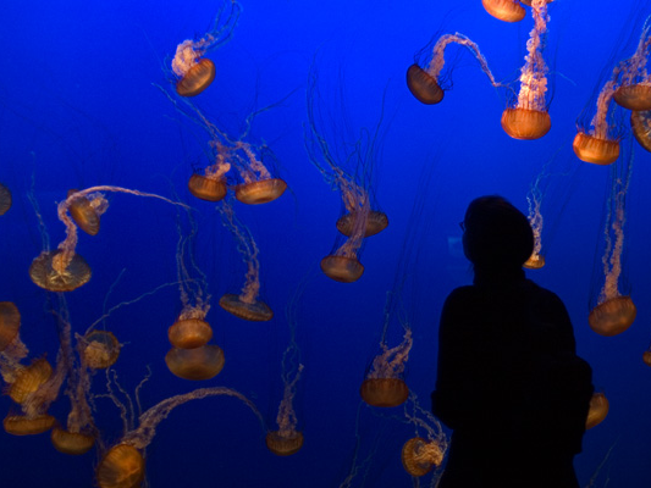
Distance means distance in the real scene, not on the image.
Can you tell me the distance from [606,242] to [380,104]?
1.69m

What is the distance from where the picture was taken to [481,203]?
5.35 ft

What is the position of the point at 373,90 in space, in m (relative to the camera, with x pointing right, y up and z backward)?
(0.28, 0.90, -3.22)

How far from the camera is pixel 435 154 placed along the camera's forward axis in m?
3.31

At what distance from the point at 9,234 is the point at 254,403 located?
1.69m

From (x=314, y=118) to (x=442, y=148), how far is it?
0.79m

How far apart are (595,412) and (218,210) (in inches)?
95.7

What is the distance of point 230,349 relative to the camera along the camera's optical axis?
3.34m

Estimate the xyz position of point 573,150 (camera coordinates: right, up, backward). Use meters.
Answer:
(1.52, 0.57, -3.34)

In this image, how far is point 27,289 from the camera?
316cm

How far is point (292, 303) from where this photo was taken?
10.9 feet

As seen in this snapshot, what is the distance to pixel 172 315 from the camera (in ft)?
10.8

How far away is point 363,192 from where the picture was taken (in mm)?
3097

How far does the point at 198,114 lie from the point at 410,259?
1506 mm

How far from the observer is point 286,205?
128 inches

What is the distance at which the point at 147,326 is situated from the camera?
3.27 m

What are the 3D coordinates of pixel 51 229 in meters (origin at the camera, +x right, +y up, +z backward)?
(-1.51, 0.08, -3.10)

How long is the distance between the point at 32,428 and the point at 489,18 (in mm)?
3407
